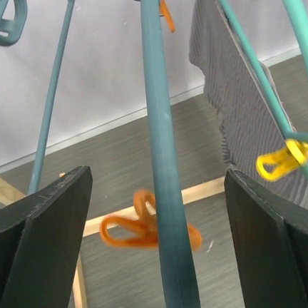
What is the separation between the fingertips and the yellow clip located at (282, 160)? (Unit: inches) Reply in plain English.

From the fingertips, the distance to the yellow clip located at (282, 160) comes to 4.1 in.

